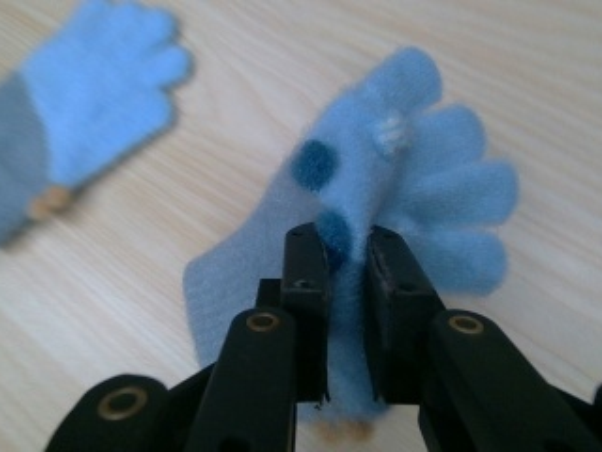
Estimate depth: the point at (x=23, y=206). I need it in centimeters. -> It's roughly 17.6 cm from the lens.
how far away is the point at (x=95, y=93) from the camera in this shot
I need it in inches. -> The camera is 7.5 in from the point at (x=95, y=93).
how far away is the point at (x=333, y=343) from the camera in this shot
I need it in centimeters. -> It's about 8.9 cm away.
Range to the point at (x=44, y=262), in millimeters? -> 183 mm or so.
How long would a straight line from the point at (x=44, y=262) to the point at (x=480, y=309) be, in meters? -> About 0.188 m apart.
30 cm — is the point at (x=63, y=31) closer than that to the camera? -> Yes.
